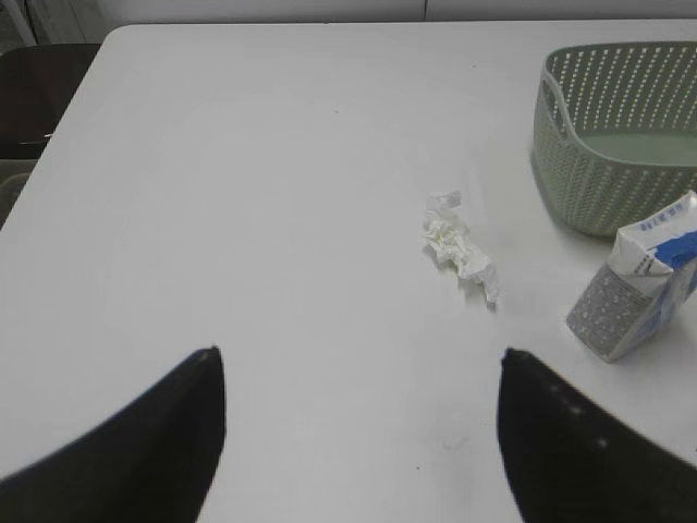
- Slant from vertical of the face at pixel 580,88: 3°
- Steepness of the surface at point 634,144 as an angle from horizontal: 1°
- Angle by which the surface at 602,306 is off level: 87°
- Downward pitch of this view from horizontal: 52°
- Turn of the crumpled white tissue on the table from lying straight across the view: 67°
